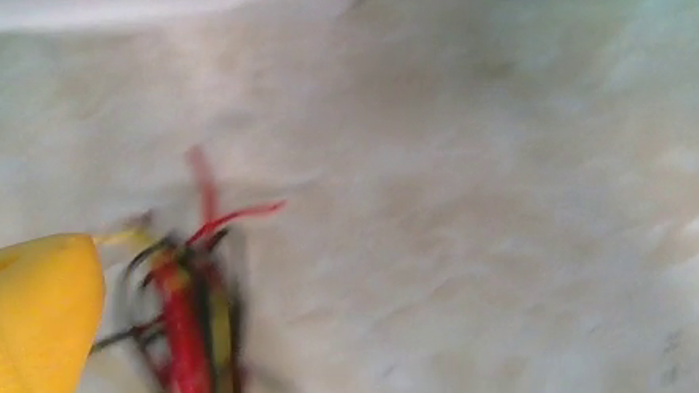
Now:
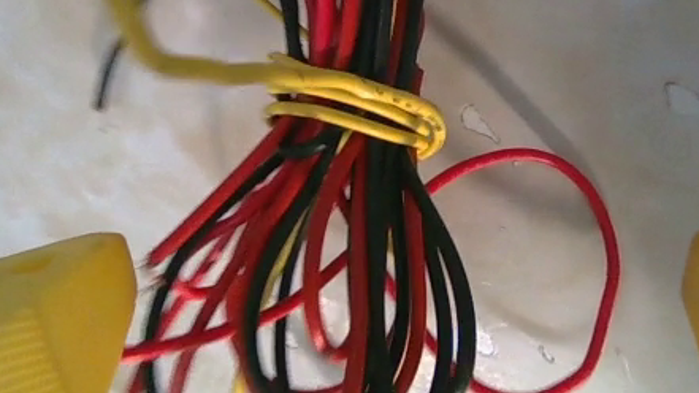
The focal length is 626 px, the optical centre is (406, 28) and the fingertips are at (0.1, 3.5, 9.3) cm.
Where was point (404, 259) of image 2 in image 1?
out of view
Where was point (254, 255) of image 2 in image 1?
out of view
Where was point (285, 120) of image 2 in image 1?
out of view
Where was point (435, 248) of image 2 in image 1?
out of view
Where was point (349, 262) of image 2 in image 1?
out of view
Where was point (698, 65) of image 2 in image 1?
[400, 356]
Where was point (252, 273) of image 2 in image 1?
out of view
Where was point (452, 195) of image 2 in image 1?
out of view
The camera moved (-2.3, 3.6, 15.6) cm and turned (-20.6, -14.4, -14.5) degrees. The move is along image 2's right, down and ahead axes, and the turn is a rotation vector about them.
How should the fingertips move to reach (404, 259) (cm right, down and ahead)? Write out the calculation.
Match in image 1: out of view, so can't triangulate
Estimated depth ≈ 12.4 cm
Right of the camera = (x - centre x) * depth / focal length = (404 - 406) * 12.4 / 626 = 0.0 cm
Down from the camera = (y - centre y) * depth / focal length = (259 - 28) * 12.4 / 626 = 4.6 cm
From the fingertips = (right, down, depth) - fingertips = (0.0, 4.6, 12.4) - (0.1, 3.5, 9.3) = (-0.1, 1.1, 3.1) cm
Between the fingers? no
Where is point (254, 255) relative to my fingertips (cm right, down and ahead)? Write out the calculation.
Match in image 1: out of view, so can't triangulate
Estimated depth ≈ 12.2 cm
Right of the camera = (x - centre x) * depth / focal length = (254 - 406) * 12.2 / 626 = -3.0 cm
Down from the camera = (y - centre y) * depth / focal length = (255 - 28) * 12.2 / 626 = 4.4 cm
From the fingertips = (right, down, depth) - fingertips = (-3.0, 4.4, 12.2) - (0.1, 3.5, 9.3) = (-3.1, 0.9, 2.9) cm
Between the fingers? no
